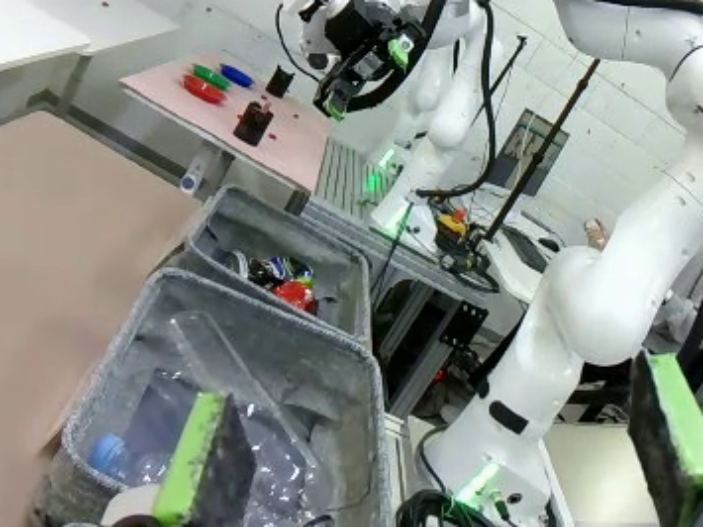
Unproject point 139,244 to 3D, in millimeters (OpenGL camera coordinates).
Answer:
(-258, 20, -850)

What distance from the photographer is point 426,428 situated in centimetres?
112.2

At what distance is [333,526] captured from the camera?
0.547 meters

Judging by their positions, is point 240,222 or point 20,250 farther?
point 240,222

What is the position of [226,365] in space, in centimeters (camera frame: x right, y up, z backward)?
(-12.0, -9.8, -67.9)

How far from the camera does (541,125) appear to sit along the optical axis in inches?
100.79

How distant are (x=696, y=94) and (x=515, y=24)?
9.609 feet

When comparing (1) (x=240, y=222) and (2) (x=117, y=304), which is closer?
(2) (x=117, y=304)

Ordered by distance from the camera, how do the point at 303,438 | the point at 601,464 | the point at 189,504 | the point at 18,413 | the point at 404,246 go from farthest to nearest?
1. the point at 404,246
2. the point at 601,464
3. the point at 303,438
4. the point at 18,413
5. the point at 189,504

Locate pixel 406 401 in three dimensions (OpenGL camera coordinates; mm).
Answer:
(172, -440, -2260)

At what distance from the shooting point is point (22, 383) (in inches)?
21.21

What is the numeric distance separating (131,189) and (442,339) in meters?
1.530

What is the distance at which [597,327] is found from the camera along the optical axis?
826 mm

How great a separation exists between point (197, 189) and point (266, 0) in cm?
192.3

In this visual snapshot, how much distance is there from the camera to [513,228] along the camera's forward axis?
293.0cm

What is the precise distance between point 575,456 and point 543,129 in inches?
64.39

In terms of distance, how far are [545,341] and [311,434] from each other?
0.392 meters

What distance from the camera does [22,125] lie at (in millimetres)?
934

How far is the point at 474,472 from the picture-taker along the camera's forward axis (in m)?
0.955

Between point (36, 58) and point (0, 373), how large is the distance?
94.7 cm

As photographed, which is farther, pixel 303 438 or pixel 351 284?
pixel 351 284

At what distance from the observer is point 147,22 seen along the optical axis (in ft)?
8.854

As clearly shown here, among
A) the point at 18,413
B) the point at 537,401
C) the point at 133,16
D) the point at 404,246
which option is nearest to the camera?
the point at 18,413
